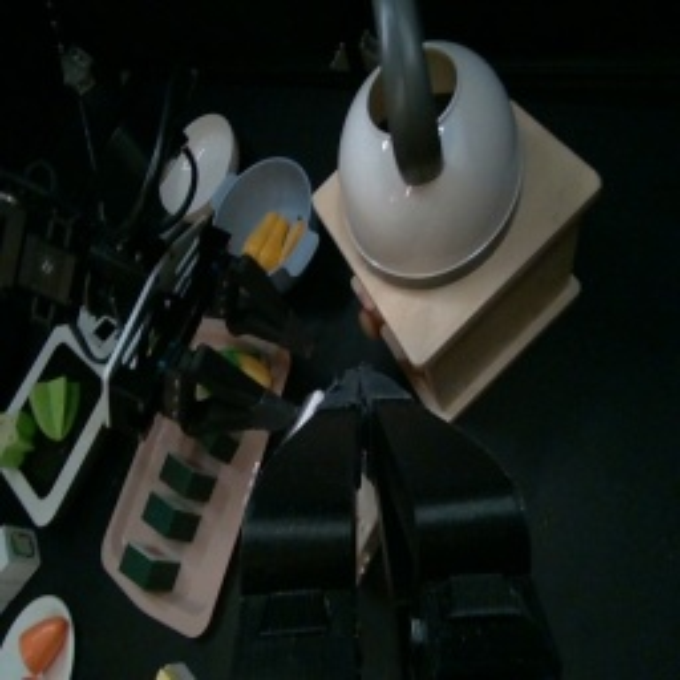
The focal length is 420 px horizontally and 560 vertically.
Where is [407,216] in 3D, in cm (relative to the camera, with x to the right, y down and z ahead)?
(3.9, -5.4, 24.5)

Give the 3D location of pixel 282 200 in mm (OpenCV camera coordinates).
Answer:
(-67, -118, 476)

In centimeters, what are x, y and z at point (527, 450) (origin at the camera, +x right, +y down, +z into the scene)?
(14.5, 6.5, 32.4)

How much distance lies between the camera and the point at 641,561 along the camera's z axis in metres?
0.276

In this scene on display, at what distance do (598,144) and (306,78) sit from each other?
1.166ft

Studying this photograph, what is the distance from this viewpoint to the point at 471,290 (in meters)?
0.263

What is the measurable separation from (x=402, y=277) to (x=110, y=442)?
39.1 centimetres

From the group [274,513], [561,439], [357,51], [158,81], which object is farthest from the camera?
[158,81]

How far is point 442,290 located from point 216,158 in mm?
398

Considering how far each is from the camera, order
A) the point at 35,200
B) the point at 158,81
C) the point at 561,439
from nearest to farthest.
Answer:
the point at 35,200 → the point at 561,439 → the point at 158,81

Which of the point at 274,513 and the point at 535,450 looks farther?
the point at 535,450

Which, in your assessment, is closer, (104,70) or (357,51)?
(357,51)

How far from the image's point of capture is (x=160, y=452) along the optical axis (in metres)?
0.440

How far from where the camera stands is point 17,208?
0.830 ft

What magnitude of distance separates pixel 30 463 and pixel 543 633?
55.4 cm

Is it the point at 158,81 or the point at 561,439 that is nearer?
the point at 561,439

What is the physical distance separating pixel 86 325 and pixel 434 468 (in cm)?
55.2

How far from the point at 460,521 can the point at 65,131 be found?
93.3 centimetres

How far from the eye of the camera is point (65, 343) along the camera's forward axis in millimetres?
514

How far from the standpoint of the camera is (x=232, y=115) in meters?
0.607

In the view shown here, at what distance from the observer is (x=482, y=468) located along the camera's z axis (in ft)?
0.269

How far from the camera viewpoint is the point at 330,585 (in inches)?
2.83

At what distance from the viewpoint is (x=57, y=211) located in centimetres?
26.2
